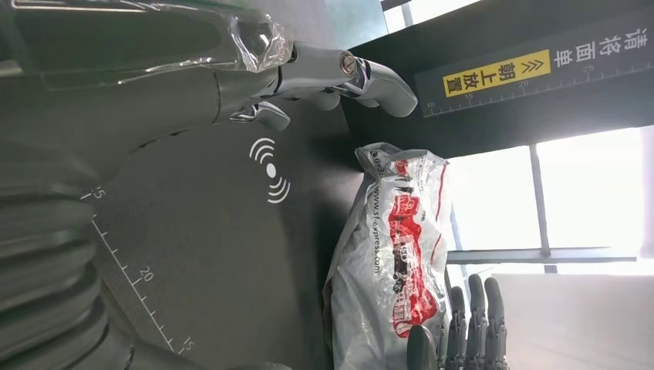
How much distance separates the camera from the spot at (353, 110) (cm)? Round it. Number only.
39
